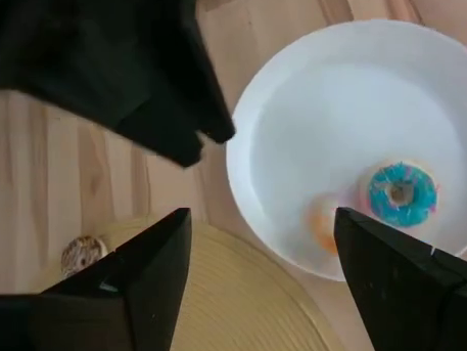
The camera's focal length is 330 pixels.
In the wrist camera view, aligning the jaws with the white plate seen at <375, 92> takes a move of 9.8 cm right and 2.0 cm up.
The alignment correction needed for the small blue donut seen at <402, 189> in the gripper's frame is 10.1 cm right and 3.7 cm down.
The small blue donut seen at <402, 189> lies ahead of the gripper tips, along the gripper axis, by 11.0 cm.
